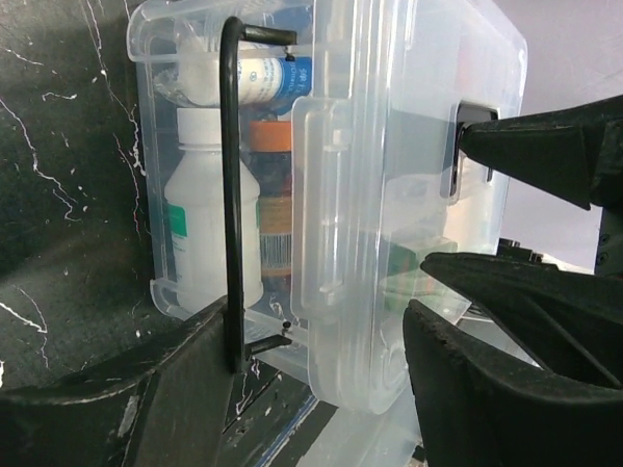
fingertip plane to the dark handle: 3.5 centimeters
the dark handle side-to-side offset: left 2.3 centimeters
